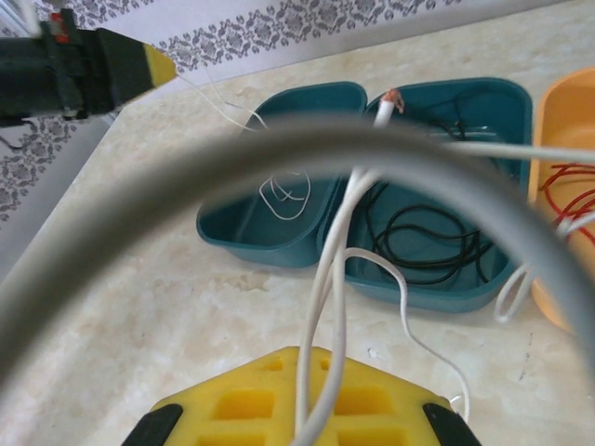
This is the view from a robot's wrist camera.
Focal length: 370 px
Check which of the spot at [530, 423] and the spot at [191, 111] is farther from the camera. The spot at [191, 111].
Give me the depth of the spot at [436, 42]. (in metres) About 0.533 metres.
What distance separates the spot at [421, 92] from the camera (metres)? About 0.401 metres.
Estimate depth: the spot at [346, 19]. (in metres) About 0.569 metres.
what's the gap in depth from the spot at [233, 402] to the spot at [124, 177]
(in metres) About 0.598 metres.
